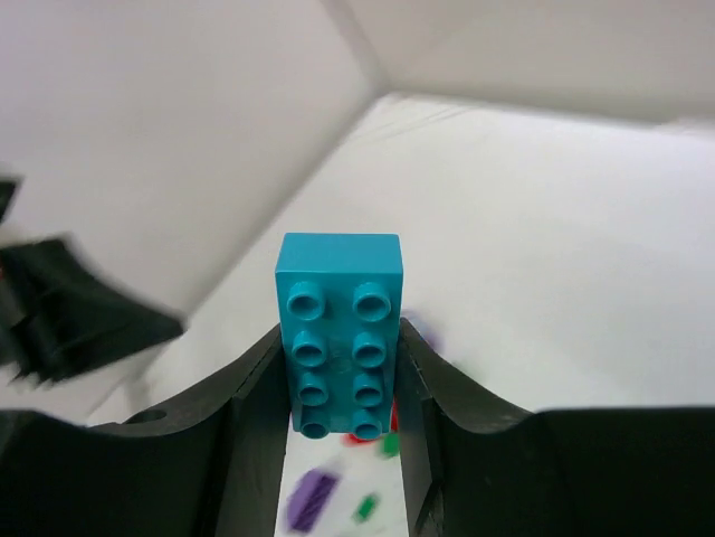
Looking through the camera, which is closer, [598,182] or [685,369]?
[685,369]

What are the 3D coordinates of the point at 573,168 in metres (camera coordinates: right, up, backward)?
(0.233, 0.113, -0.479)

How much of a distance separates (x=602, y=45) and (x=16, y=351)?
0.60 meters

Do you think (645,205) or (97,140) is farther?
(97,140)

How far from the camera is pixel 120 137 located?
0.66 meters

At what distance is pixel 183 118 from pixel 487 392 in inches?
28.87

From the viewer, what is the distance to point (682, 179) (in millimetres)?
399

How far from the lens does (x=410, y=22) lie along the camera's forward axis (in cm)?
67.3

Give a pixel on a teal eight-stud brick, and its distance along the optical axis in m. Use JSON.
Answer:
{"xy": [339, 280], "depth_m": 0.109}

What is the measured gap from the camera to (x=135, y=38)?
0.62 m

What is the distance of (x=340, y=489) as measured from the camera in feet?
1.46

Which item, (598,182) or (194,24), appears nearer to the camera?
(598,182)

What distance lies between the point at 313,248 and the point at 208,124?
688mm

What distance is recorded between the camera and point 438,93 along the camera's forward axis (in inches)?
28.25

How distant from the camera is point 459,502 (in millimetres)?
59

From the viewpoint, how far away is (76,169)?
2.130 feet

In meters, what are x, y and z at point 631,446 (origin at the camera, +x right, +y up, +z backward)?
(0.020, -0.013, -0.032)

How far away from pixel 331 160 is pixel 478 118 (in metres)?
0.29
